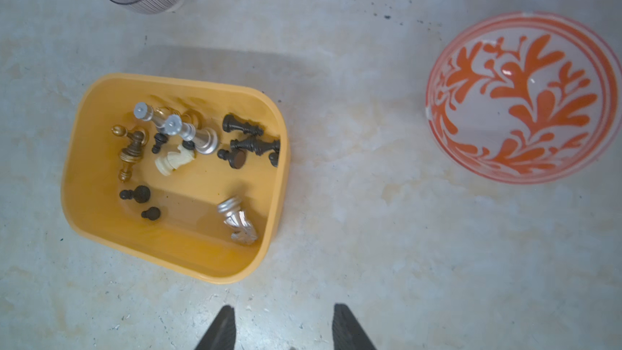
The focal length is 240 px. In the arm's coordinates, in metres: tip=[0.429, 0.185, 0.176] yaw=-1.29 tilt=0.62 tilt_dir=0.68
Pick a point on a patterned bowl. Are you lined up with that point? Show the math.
Patterned bowl: pixel (524, 98)
Going straight down, the gripper lands at: (328, 237)
Offset right in the picture ≈ 0.165 m
Offset up in the picture ≈ 0.117 m
Picture right, in the arm's axes = (cos(yaw), sin(yaw)) = (cos(-1.29), sin(-1.29)) = (0.277, -0.961)
Picture up, in the arm's axes = (-sin(yaw), cos(yaw)) = (0.961, 0.277)
Move = offset right * picture right + offset up * picture up = 0.165 * (0.277, -0.961) + 0.117 * (0.961, 0.277) = (0.158, -0.126) m
Goal = tip + move = (0.429, 0.185) + (0.158, -0.126) = (0.587, 0.059) m
Length of the move = sqrt(0.158^2 + (-0.126)^2) = 0.202 m
Lined up (within 0.02 m)? 0.202 >= 0.02, so no
